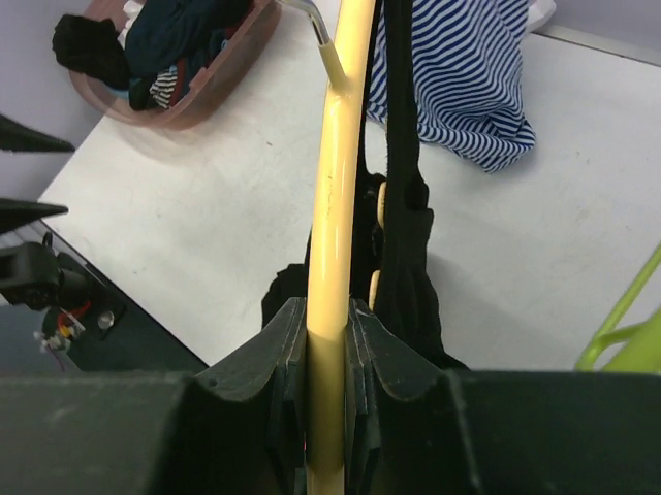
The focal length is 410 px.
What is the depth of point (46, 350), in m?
0.692
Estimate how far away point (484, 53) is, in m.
0.445
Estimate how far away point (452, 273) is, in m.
0.546
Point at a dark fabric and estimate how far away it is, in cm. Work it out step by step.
Pixel: (86, 45)
Edges: (89, 75), (95, 21)
Size in pixels = sqrt((95 - 89)**2 + (75 - 21)**2) = 54 px
Real size ~ 9.6 cm
Distance from the camera = focal length * real size / size in pixels = 410 * 9.6 / 54 = 72.9 cm
